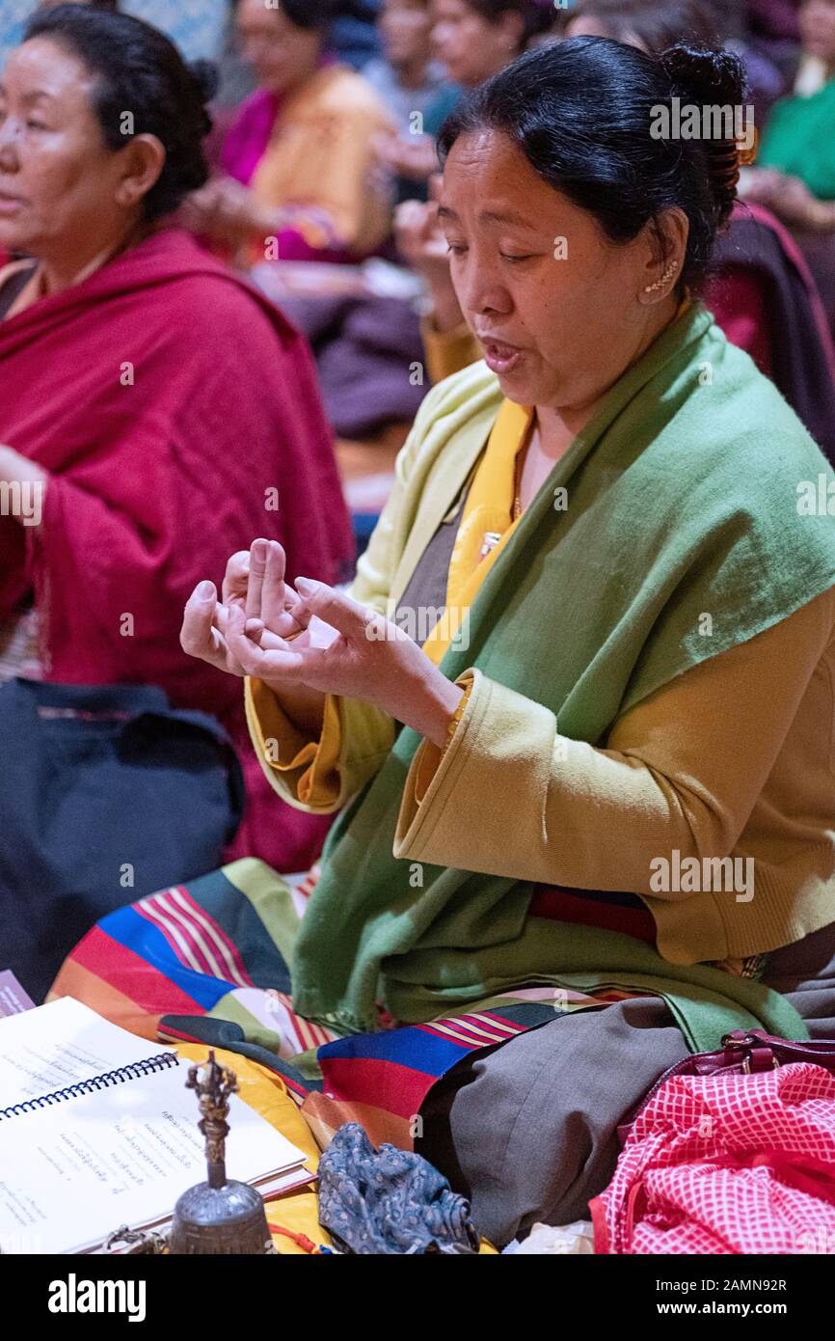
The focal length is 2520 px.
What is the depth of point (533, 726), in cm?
203.3
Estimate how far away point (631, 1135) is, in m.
2.004
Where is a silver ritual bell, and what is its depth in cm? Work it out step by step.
Location: (220, 1195)
Opposite edges: (209, 1053), (223, 1254)
Span in the image = √((223 − 209)² + (1254 − 1053)²) = 201 px
True span ≈ 15.0 cm
Distance = focal length × true span / span in the image = 2520 × 15.0 / 201 = 188.1 cm
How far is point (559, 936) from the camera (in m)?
2.143
